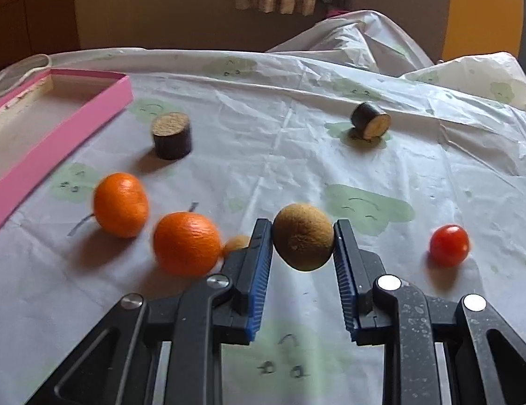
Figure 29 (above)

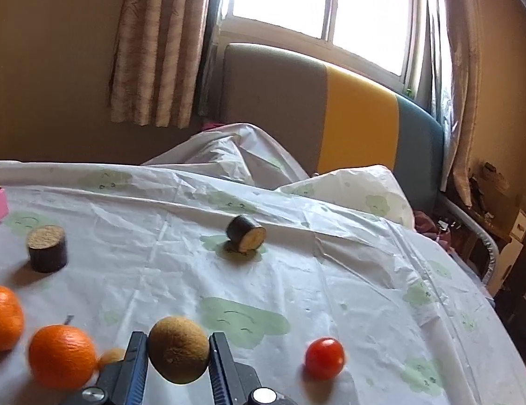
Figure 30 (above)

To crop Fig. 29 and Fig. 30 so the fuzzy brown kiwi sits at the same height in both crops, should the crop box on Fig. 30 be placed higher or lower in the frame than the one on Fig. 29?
lower
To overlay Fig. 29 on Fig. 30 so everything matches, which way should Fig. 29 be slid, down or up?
down
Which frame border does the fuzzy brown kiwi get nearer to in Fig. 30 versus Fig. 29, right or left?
left
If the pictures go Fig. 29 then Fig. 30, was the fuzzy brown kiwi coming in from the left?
no
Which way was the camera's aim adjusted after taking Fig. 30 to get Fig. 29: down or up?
down
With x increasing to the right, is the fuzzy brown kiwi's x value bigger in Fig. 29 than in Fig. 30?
yes
